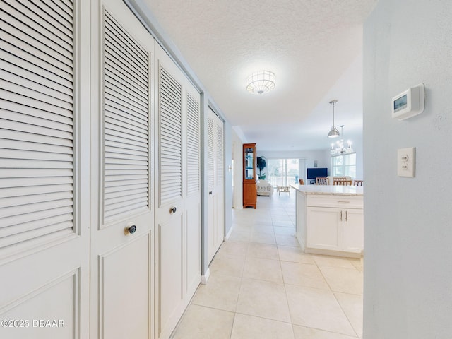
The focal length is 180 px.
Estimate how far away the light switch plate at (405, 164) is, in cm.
79.6
